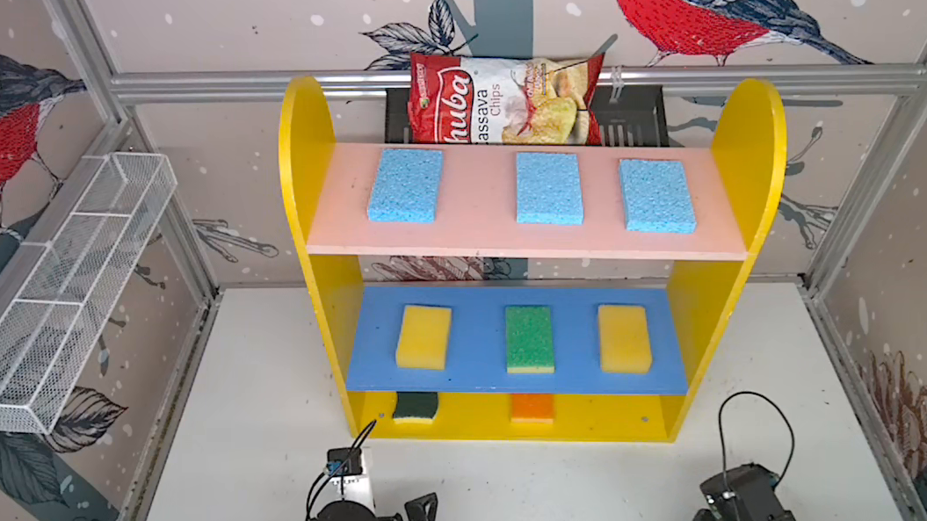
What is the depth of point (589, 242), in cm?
72.0
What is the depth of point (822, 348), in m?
1.14
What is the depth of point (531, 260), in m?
1.25
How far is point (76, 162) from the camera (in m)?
0.90
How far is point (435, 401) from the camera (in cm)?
103.0
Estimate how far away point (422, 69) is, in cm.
88.2
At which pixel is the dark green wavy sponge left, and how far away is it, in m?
(409, 403), 1.027 m
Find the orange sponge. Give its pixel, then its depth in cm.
(526, 408), 102.5 cm
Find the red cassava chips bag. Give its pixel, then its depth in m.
(452, 99), 0.881 m
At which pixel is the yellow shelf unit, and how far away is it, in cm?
(480, 293), 127.1 cm
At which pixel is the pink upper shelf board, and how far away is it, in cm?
(477, 216), 74.0 cm
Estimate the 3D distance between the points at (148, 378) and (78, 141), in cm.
42.1
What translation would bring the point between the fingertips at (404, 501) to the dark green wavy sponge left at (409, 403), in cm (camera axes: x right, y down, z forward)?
-1.8, -10.1, 21.9
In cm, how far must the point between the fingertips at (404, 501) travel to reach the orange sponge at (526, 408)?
29.3
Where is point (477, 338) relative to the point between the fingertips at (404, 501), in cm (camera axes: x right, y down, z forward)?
9.2, -20.5, 14.1
